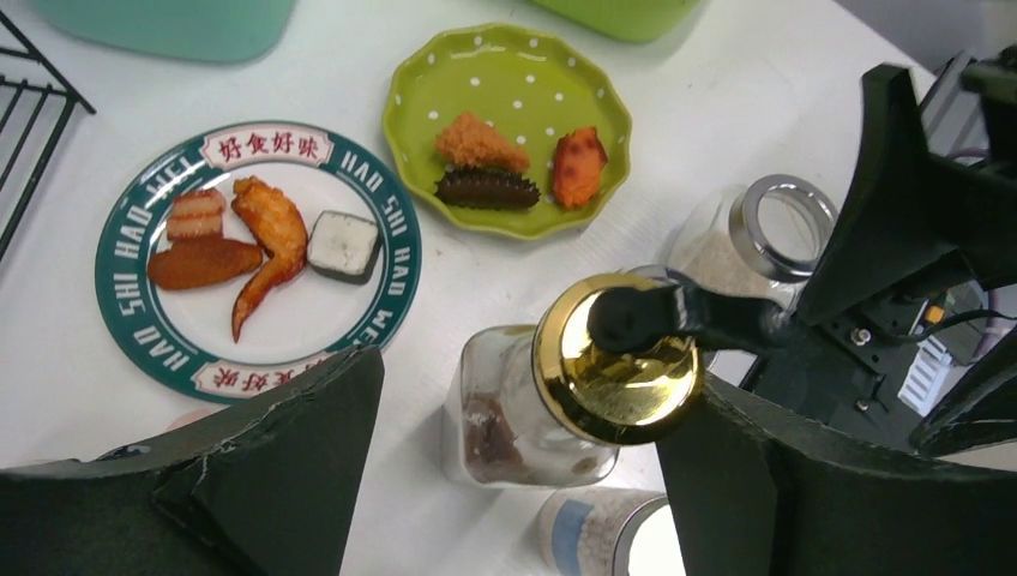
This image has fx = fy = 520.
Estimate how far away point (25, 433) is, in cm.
30.4
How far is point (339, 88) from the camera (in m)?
0.412
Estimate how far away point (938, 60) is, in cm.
55.2
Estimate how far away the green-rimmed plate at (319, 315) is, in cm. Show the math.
Physical span: about 20.0 cm
Edges: (102, 313), (407, 195)
Apparent span = sqrt((407 - 102)^2 + (313 - 195)^2) = 327 px
Distance from the camera = focal length * physical span / apparent span = 520 * 20.0 / 327 = 31.8 cm
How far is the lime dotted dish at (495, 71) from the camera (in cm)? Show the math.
Physical span: about 19.1 cm
Edges: (386, 107), (629, 155)
Apparent span = sqrt((629 - 386)^2 + (155 - 107)^2) = 248 px
Distance from the camera = focal length * physical span / apparent span = 520 * 19.1 / 248 = 40.0 cm
